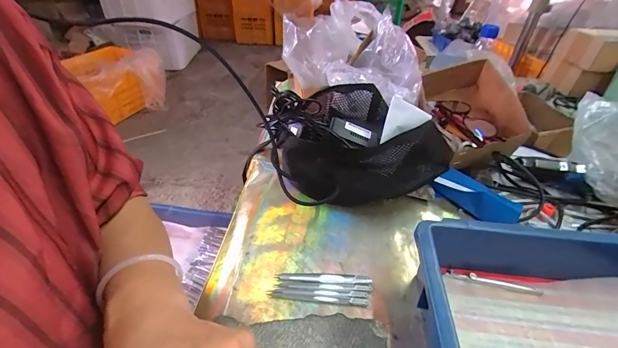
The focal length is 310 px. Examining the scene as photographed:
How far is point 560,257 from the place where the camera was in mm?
333

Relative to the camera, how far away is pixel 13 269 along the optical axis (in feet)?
0.538

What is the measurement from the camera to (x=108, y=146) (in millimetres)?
293

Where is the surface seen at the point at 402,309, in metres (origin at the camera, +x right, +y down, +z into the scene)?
(0.100, 0.146, 0.335)

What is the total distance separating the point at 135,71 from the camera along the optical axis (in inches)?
73.09

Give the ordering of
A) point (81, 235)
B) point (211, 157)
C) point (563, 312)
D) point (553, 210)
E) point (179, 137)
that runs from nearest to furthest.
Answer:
point (81, 235), point (563, 312), point (553, 210), point (211, 157), point (179, 137)

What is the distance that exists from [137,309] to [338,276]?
21.2 centimetres

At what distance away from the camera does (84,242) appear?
0.825ft

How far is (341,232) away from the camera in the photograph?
0.413 meters

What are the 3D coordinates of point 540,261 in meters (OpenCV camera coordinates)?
(0.252, 0.096, 0.339)

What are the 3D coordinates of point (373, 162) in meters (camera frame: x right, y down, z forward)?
(0.084, -0.015, 0.405)

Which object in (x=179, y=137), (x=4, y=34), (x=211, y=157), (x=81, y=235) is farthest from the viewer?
(x=179, y=137)

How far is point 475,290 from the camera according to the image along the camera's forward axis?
1.135 feet

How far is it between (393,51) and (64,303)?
52.1cm

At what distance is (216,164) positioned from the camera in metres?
1.508

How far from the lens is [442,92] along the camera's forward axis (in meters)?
0.557

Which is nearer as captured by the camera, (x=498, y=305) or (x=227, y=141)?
(x=498, y=305)

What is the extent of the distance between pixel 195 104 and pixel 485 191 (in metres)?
1.873

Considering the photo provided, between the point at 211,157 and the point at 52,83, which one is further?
the point at 211,157

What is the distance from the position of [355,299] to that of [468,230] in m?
0.140

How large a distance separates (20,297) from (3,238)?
1.28 inches

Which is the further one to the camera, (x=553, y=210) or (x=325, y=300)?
(x=553, y=210)

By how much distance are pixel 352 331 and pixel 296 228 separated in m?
0.180
